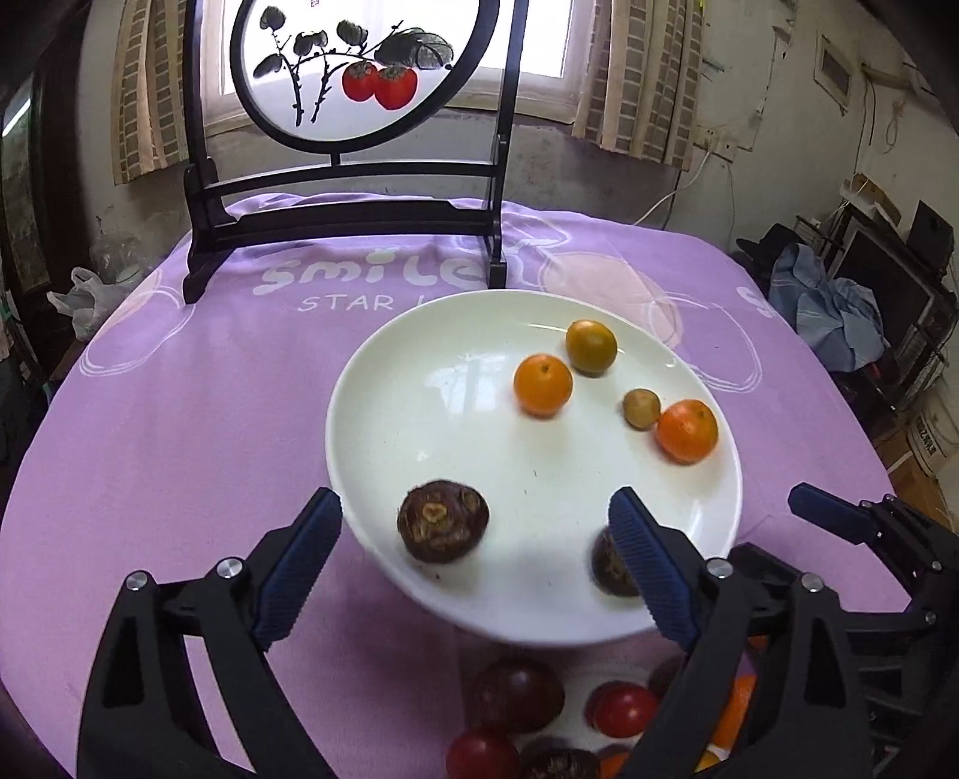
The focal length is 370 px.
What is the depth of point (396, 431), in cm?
21.8
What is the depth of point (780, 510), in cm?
20.0
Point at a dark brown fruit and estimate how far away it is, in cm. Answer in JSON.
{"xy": [444, 518], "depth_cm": 15.8}
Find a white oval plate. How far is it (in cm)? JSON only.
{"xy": [421, 404], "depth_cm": 23.3}
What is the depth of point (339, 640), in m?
0.139
